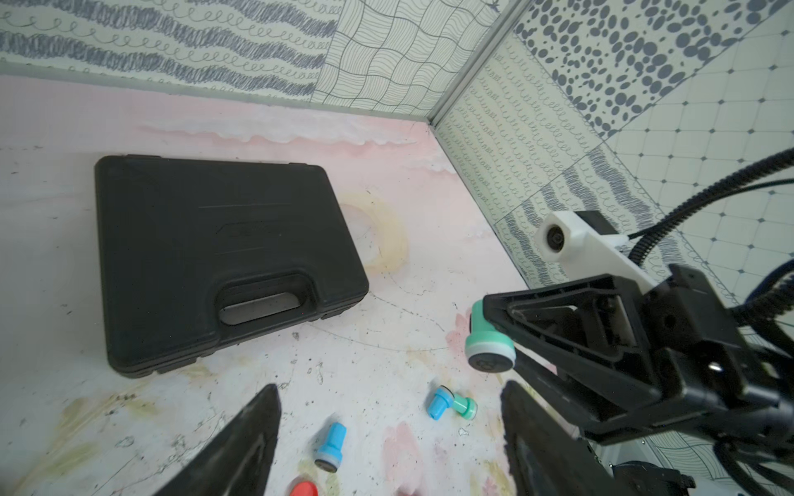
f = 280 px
Q: how far left-right is the black case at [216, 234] relative to the hand
A: Left: 17.0 cm.
Q: Tell me how much farther the gripper must advance to line up with the black case.
A: About 18.2 cm.
